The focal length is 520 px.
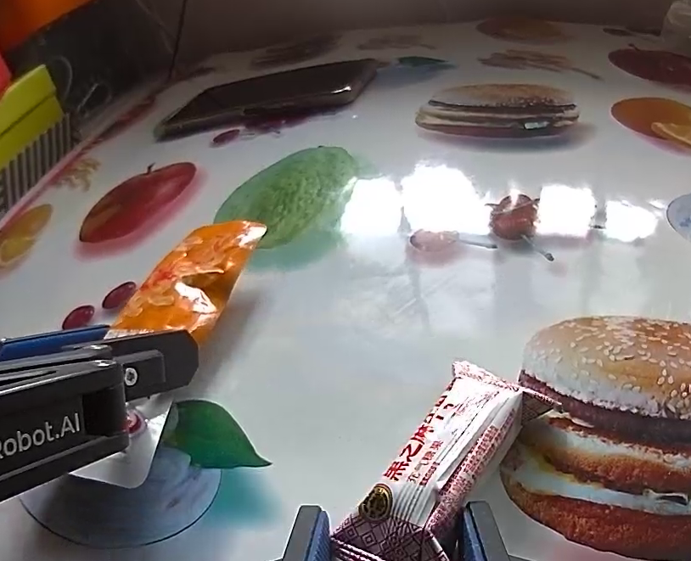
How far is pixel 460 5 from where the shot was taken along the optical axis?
1.581ft

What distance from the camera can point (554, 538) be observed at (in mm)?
110

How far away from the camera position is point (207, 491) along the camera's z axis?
0.479 feet

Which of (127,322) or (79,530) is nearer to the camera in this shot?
(79,530)

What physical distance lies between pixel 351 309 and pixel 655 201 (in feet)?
0.460

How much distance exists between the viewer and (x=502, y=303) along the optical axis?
17.4cm

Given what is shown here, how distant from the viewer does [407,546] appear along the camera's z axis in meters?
0.101

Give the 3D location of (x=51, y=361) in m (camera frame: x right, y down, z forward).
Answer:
(-0.066, 0.015, 0.102)

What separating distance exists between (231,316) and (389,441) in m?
0.089

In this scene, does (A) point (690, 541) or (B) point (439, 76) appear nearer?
(A) point (690, 541)

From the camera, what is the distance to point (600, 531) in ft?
0.354

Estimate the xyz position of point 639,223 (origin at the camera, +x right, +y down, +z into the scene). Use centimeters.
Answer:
(11.8, -2.8, 19.0)

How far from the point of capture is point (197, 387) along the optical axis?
0.591ft

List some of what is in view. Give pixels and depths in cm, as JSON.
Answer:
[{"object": "pouch", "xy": [190, 271], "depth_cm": 19.8}]

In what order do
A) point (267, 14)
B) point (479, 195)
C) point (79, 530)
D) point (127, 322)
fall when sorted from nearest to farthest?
point (79, 530), point (127, 322), point (479, 195), point (267, 14)

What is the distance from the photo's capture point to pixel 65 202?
14.20 inches

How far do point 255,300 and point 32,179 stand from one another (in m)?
0.392

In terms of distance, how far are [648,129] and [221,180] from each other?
241 millimetres
